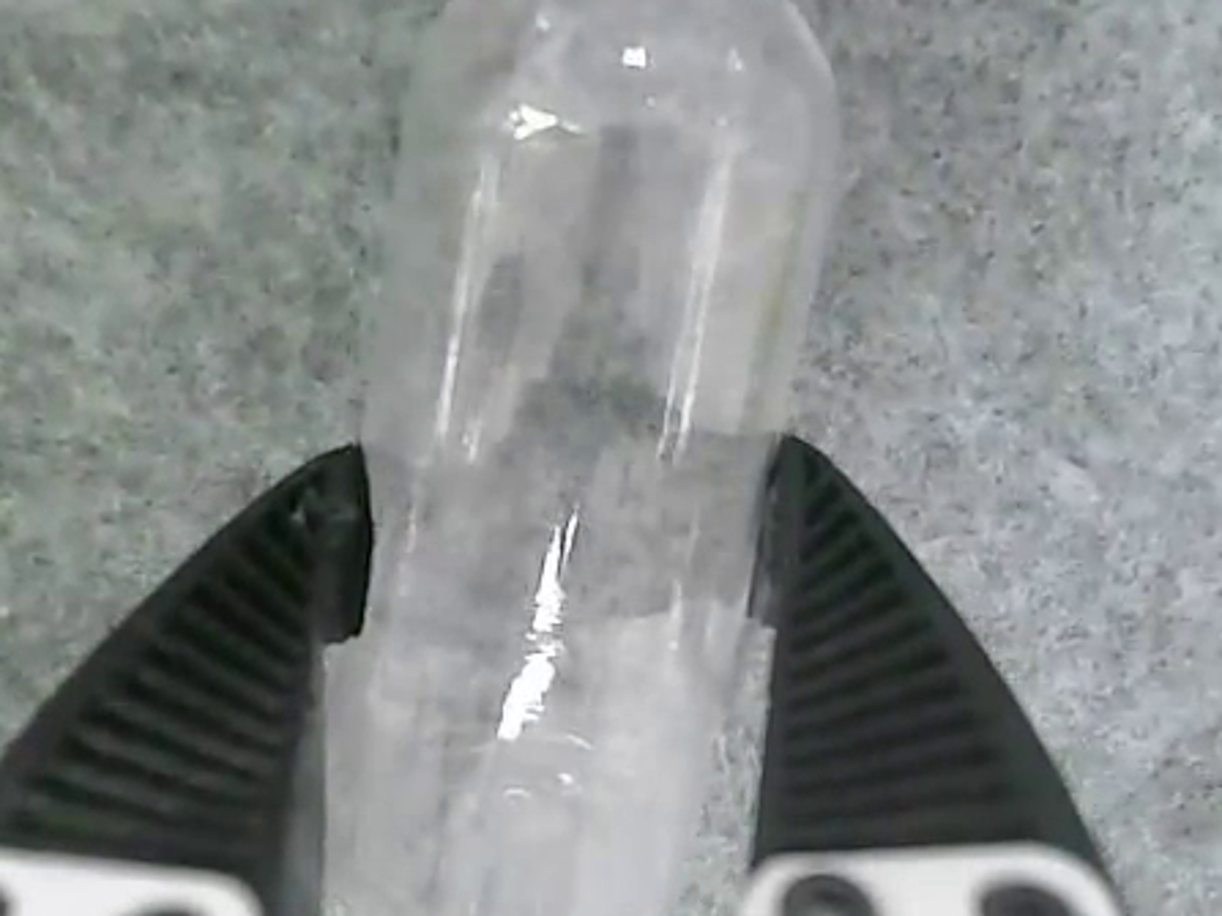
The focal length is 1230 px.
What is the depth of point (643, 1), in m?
0.126
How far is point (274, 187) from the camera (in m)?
0.135
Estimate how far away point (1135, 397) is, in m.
0.163
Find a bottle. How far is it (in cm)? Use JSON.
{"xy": [619, 151], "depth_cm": 12.9}
